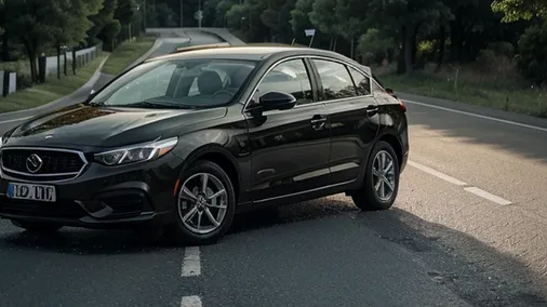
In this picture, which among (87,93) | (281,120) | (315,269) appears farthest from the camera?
(87,93)

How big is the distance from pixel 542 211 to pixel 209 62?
3.66 metres

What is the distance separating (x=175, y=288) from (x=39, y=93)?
36.5 metres

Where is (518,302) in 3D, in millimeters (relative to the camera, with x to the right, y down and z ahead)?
(1537, 933, 6103)

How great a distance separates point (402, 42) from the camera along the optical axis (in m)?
56.4

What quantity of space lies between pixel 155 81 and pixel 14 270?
9.06ft

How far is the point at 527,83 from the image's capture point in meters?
42.5

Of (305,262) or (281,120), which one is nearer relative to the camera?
(305,262)

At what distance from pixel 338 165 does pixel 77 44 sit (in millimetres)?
48386

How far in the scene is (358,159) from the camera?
31.5 feet

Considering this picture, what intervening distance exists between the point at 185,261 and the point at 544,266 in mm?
2654

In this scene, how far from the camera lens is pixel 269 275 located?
6.76 metres

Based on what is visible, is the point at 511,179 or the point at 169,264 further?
the point at 511,179

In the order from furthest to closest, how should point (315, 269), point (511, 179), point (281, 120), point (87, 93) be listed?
point (87, 93)
point (511, 179)
point (281, 120)
point (315, 269)

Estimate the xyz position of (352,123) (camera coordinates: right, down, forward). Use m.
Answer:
(0.79, -0.29, 9.57)

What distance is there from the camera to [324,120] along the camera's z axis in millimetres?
9187

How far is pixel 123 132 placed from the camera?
7.51 m

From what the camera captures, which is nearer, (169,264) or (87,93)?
(169,264)

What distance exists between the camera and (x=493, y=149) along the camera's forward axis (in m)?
16.0

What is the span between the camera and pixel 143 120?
307 inches

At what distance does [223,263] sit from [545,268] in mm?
2355

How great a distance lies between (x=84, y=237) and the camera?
8.17m

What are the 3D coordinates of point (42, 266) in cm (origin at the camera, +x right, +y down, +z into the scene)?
(-168, 82, 702)
